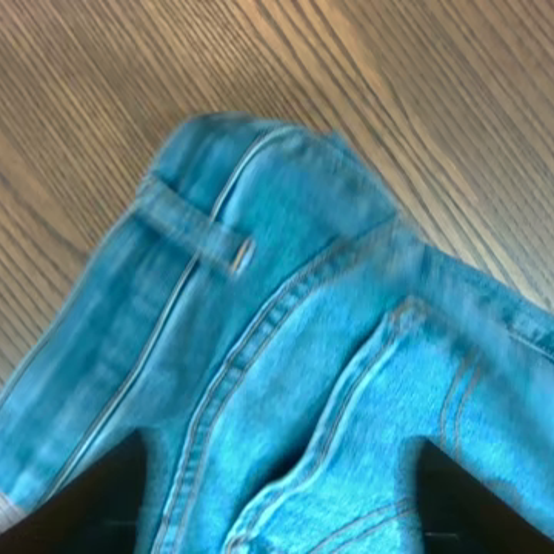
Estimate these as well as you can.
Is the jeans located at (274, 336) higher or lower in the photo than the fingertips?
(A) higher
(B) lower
A
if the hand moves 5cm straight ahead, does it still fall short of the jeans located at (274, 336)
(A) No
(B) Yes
B
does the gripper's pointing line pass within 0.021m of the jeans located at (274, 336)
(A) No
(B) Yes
A
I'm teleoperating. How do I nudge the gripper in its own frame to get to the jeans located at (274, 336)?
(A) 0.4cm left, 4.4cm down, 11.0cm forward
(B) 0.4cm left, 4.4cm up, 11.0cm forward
A
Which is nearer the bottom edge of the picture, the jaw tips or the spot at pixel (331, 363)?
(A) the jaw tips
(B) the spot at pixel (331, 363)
A
